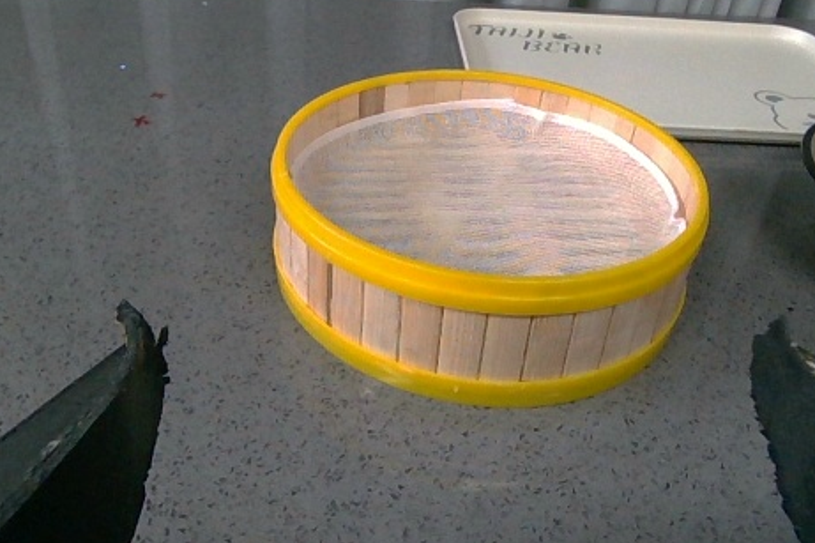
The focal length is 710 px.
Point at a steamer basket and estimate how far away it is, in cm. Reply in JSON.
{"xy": [449, 333], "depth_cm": 28.2}
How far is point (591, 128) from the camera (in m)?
0.428
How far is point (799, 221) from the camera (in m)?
0.445
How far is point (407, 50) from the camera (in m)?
0.677
